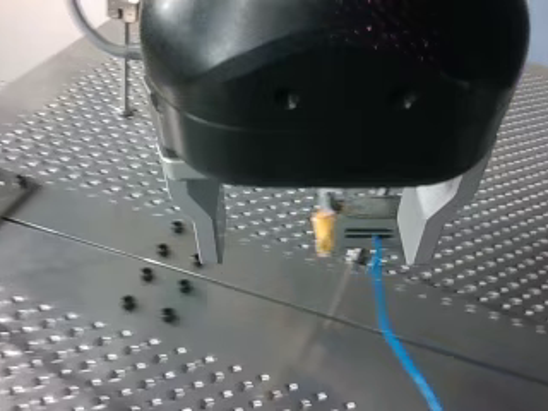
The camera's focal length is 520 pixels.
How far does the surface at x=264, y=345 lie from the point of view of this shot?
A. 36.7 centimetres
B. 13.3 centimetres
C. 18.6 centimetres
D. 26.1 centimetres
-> A
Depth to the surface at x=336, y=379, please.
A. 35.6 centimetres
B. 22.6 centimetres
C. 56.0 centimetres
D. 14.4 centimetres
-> A
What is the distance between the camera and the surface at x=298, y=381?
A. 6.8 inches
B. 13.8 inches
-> B
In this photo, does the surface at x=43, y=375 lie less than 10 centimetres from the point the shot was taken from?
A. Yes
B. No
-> B
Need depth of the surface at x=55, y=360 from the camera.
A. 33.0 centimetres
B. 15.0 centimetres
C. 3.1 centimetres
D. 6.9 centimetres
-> A
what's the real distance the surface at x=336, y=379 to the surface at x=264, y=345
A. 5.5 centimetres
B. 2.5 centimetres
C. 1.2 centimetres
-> A
